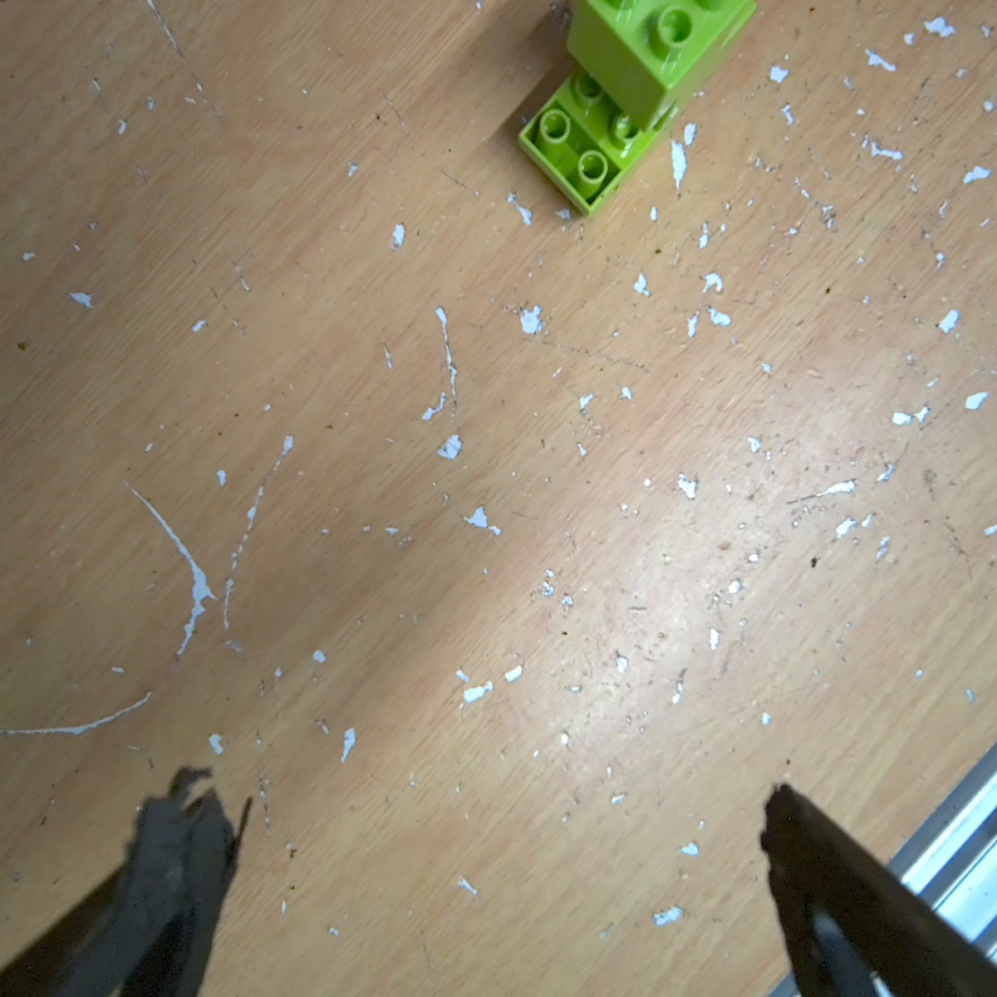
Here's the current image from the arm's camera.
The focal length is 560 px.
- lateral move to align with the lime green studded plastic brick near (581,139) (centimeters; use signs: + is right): 3
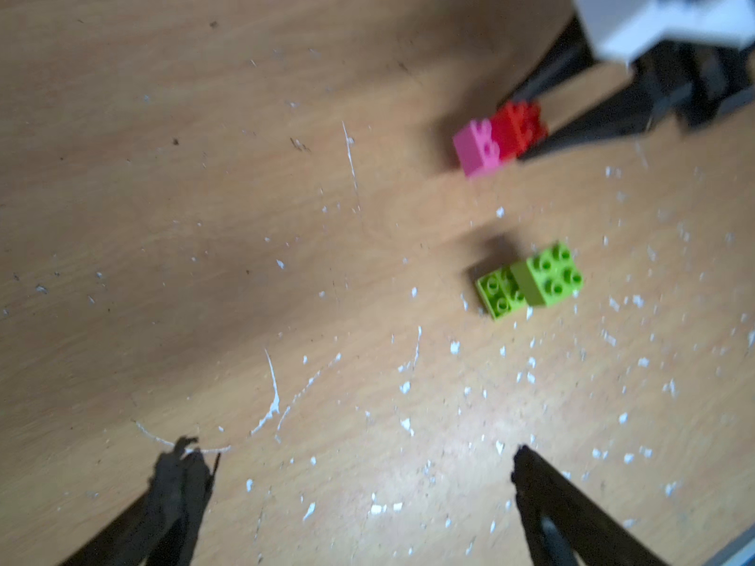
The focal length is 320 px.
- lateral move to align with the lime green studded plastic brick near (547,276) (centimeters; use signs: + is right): 13
